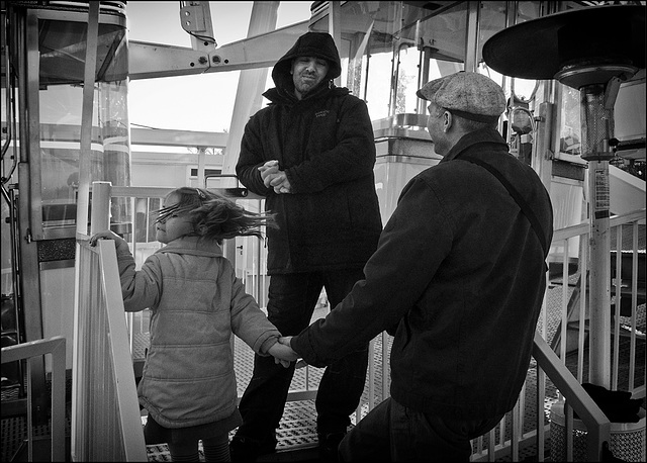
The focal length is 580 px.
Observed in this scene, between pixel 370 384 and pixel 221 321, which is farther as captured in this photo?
pixel 370 384

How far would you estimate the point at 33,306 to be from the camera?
2854 mm

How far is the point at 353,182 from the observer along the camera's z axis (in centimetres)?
191

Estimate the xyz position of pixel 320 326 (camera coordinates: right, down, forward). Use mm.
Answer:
(-6, 216, 1327)

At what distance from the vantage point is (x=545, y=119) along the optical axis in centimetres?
355

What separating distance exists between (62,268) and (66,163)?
0.57m

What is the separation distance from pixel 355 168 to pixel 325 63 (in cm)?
38

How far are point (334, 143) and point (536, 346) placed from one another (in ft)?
2.89

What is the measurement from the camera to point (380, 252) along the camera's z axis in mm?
1241

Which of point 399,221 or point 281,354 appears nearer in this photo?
point 399,221

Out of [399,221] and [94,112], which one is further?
[94,112]

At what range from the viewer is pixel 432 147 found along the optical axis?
3020mm

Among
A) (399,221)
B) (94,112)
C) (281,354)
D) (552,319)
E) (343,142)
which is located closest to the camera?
(399,221)

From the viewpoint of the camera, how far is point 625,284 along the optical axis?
3256 millimetres

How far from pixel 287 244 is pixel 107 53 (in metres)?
1.95

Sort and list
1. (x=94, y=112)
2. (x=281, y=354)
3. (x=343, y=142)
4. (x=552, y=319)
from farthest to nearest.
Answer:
(x=552, y=319)
(x=94, y=112)
(x=343, y=142)
(x=281, y=354)

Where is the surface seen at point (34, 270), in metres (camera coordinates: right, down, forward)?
(-1.42, 0.19, 2.86)

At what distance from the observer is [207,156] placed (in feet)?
16.6

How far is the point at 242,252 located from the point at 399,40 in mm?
1580

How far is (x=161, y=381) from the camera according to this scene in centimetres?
149

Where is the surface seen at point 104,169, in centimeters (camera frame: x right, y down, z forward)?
(-121, -34, 321)

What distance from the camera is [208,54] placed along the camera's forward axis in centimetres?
295

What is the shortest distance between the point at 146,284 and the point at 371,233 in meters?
0.75
